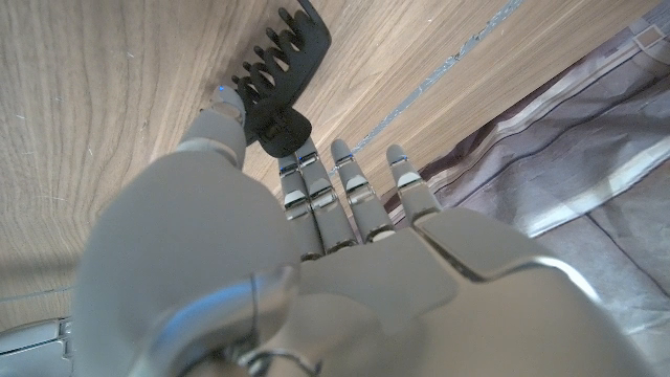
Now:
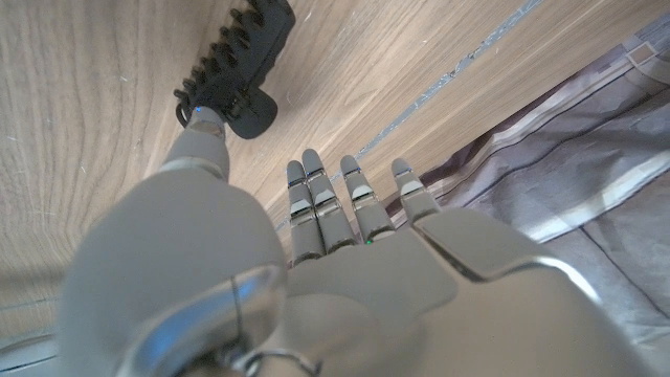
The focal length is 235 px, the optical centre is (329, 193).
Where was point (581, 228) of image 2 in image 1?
[587, 215]
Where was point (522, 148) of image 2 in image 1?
[528, 135]
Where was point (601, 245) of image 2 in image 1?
[608, 231]
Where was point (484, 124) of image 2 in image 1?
[488, 112]
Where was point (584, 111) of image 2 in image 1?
[591, 96]
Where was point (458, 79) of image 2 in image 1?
[463, 62]
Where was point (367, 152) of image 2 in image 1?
[371, 140]
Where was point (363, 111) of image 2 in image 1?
[368, 95]
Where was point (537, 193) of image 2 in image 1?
[543, 180]
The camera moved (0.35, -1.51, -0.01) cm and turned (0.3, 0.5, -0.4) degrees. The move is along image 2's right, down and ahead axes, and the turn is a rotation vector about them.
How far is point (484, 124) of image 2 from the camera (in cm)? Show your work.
Same point in image 1: (488, 112)
Lens distortion: small
With the camera's turn undone = (488, 112) rotated by (-0.3, -0.5, 0.4) degrees = (485, 115)
Parallax in y = 115 - 124 = -9 px, too small to triangulate
Estimated depth ≈ 43.2 cm
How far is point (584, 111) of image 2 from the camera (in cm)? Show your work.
Same point in image 1: (591, 96)
Lens distortion: small, but non-square pixels can throw off triangulation
Estimated depth ≈ 39.1 cm
